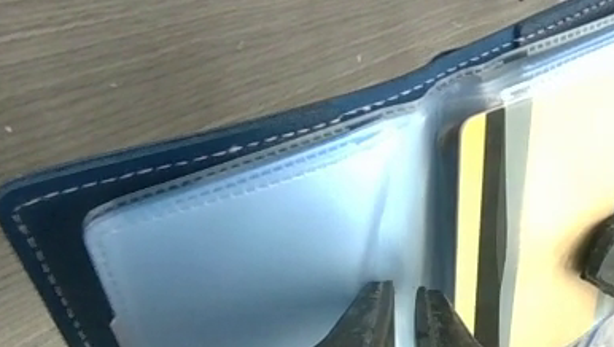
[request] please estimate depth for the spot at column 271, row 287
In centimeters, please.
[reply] 12.2
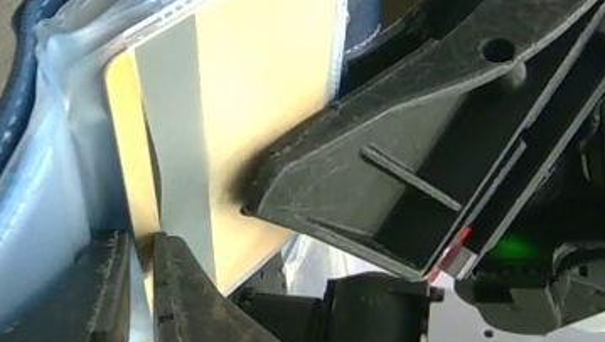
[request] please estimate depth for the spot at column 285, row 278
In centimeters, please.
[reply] 65.7
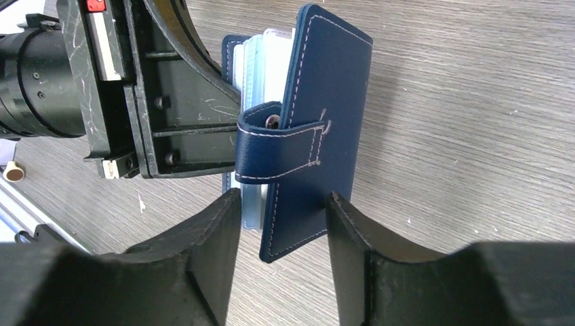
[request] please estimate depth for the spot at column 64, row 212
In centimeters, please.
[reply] 43.0
